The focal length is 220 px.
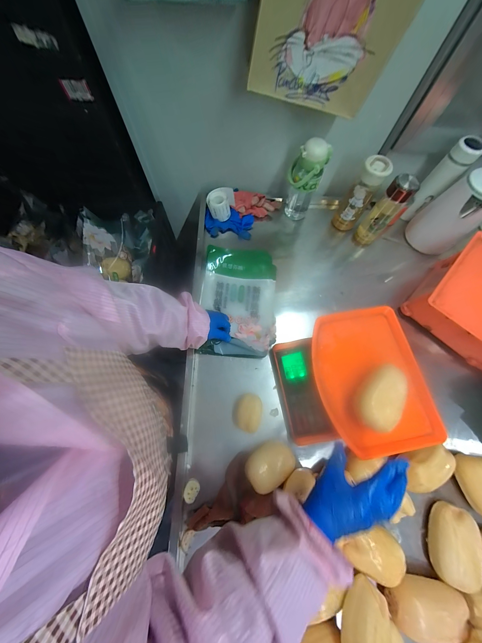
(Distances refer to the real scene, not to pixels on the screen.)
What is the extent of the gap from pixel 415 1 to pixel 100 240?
80.9 centimetres

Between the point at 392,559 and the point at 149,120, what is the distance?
136.1 centimetres

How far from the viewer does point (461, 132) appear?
1.909 feet

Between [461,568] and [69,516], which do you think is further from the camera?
[461,568]

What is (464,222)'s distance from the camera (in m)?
0.585

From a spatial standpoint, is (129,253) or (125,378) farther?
(129,253)

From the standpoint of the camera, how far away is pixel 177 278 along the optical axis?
79.5 cm

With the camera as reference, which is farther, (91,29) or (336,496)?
(91,29)

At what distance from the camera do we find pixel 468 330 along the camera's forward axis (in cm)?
49.8

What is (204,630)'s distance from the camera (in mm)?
224

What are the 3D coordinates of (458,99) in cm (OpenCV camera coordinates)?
(50.2, -51.1, 50.2)

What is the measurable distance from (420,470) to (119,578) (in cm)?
56.0

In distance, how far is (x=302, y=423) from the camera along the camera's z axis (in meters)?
0.490

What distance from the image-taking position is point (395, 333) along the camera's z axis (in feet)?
1.640

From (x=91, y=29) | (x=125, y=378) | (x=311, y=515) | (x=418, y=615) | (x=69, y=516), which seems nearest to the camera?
(x=69, y=516)

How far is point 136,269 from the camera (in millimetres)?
653

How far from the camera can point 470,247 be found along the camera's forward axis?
568mm

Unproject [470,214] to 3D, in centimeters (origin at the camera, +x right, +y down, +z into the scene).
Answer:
(59.1, -27.6, 56.2)

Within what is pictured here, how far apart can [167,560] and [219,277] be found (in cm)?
57.4

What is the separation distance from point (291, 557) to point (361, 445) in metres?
0.233

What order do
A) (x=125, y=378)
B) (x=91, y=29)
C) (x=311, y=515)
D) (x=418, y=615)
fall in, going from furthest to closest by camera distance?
1. (x=91, y=29)
2. (x=418, y=615)
3. (x=311, y=515)
4. (x=125, y=378)

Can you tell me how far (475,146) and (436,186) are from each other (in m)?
0.099

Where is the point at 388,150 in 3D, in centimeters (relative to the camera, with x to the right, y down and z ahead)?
(41.8, -48.2, 61.5)
